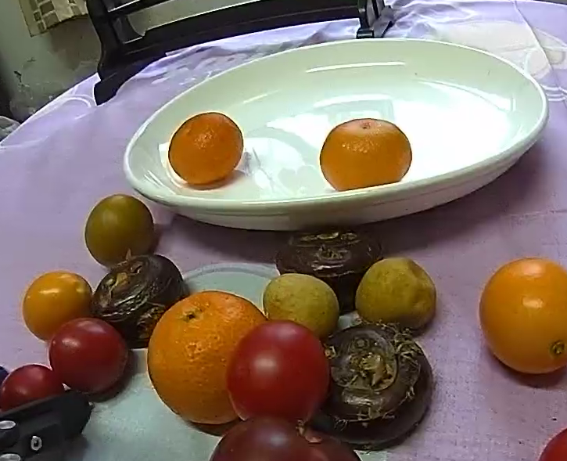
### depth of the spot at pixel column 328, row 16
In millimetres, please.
518 millimetres

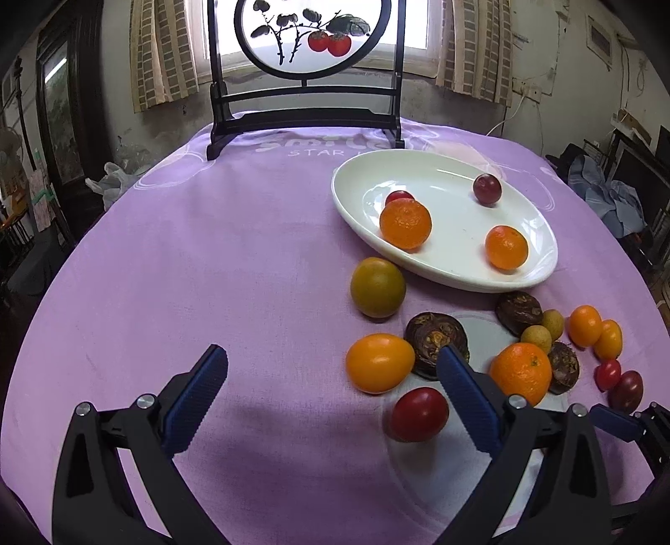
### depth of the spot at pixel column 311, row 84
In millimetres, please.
843 millimetres

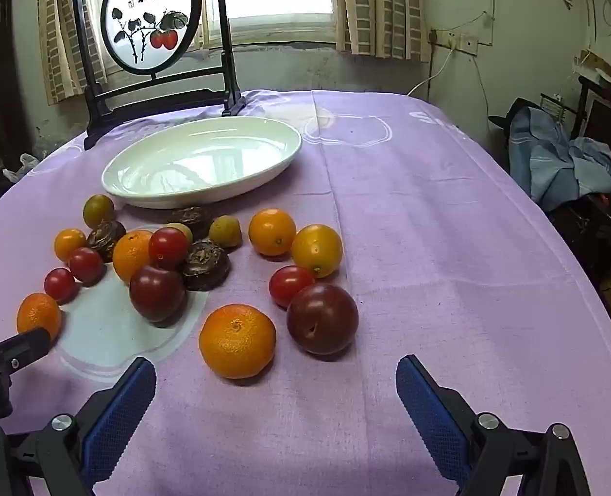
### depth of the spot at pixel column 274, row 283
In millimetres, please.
193 millimetres

